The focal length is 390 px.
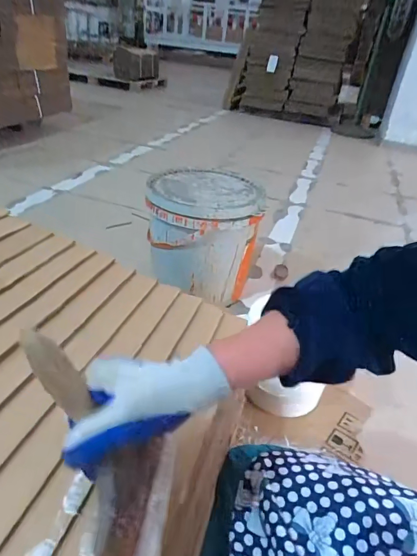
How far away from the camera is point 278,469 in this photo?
1.675ft

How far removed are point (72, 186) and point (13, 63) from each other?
2.192ft

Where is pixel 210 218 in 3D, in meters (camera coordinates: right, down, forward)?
(0.006, -0.148, 0.956)

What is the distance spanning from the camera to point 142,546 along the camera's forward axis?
29.1 centimetres

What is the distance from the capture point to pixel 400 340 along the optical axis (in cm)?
33.9

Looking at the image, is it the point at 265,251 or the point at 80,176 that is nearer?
the point at 265,251

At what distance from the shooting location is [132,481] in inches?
11.94

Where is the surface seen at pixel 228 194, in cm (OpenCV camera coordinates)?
(5.4, -22.9, 106.6)

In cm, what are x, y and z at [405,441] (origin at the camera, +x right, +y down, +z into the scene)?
(46.6, 38.6, 91.5)

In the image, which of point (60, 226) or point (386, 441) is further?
point (60, 226)

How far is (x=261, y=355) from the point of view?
343 mm

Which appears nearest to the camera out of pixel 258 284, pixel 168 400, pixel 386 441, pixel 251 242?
pixel 168 400

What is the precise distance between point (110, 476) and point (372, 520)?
32.2 centimetres

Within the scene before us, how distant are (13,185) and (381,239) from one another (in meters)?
1.725

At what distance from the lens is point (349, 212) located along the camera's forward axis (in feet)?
6.385

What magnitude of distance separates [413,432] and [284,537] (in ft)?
2.045

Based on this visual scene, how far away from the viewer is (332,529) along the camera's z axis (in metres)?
0.446

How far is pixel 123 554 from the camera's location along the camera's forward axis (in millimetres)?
272

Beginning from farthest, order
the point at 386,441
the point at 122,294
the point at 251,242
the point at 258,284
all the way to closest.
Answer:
1. the point at 258,284
2. the point at 251,242
3. the point at 386,441
4. the point at 122,294

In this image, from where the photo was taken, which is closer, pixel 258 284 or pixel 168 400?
pixel 168 400

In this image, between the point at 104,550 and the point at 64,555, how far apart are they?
0.074 m

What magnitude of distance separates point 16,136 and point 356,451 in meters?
2.191

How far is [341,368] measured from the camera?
1.208 ft
